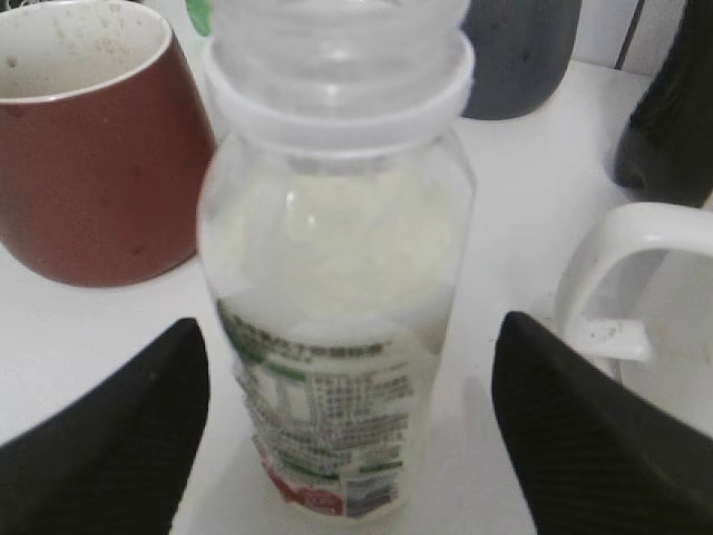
Question: If you push the white mug at x=662, y=344 toward the centre of the photo, on which side of it are you, right or left? Answer in JSON.
Answer: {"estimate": "right"}

Question: If a pan meant to centre the bottle at x=664, y=155 went the right way but far too far, which edge of the view would the bottle at x=664, y=155 drift toward, left or right? Answer in JSON.
Answer: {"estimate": "left"}

Question: As seen from the camera, a string stretched from the gripper to the bottle at x=664, y=155 would run in which direction, left or right? Answer in JSON.
Answer: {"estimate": "right"}

